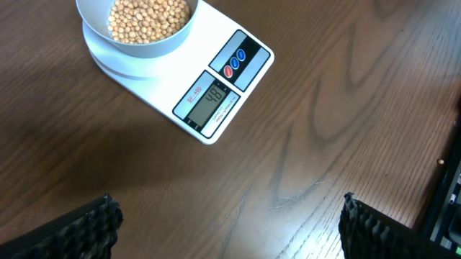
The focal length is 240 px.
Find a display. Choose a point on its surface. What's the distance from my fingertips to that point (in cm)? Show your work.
Where the fingertips would meet: pixel (230, 212), depth ~ 9.5 cm
Display: pixel (215, 96), depth ~ 28.3 cm
Ahead = object depth - fingertip depth = 28.3 - 9.5 = 18.8 cm
Right of the fingertips ~ -2.1 cm
Down from the fingertips ~ -7.5 cm
Straight-line distance = sqrt(ahead**2 + right**2 + down**2) = sqrt(18.8**2 + (-2.1)**2 + (-7.5)**2) = 20.3 cm
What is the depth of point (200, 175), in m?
0.278
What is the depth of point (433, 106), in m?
0.337
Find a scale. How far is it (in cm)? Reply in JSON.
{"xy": [196, 83], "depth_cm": 28.0}
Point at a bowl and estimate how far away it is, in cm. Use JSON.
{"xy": [135, 50], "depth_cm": 22.7}
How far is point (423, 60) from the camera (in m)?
0.354
